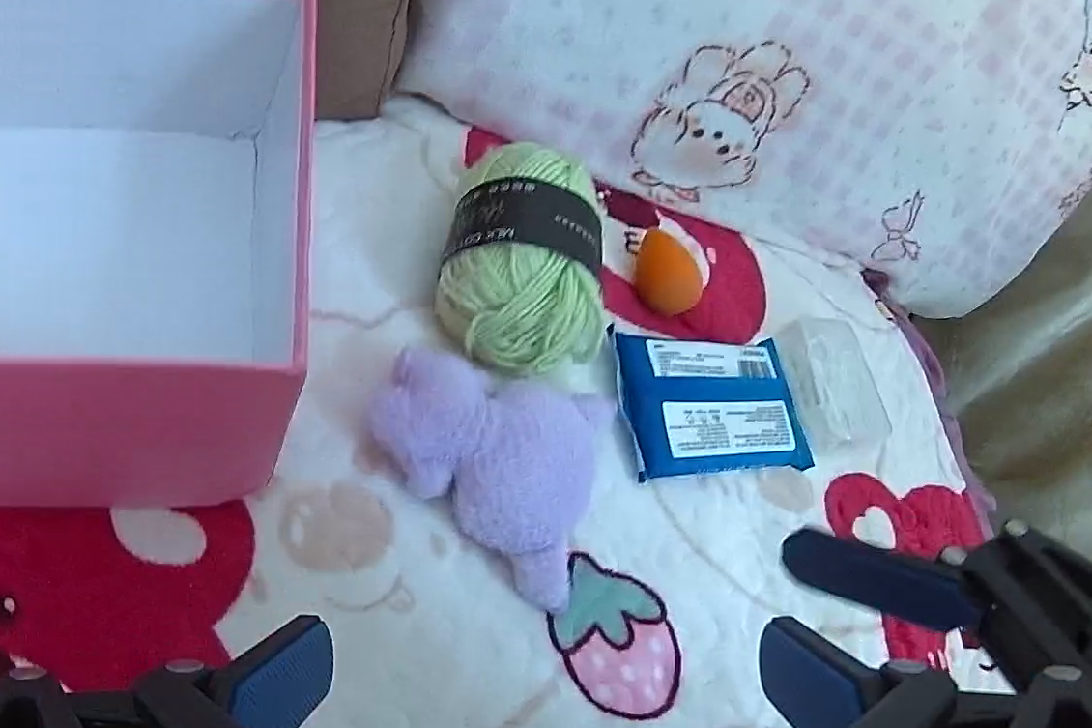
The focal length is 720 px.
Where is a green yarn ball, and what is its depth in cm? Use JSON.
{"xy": [521, 306], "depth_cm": 30.8}
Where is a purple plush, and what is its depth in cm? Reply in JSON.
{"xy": [515, 451], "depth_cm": 29.3}
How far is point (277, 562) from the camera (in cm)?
26.2
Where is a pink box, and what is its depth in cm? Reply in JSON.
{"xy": [107, 329], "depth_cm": 25.9}
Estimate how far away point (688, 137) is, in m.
0.424
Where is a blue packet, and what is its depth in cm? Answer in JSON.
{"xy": [704, 407], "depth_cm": 38.0}
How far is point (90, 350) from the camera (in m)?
0.252
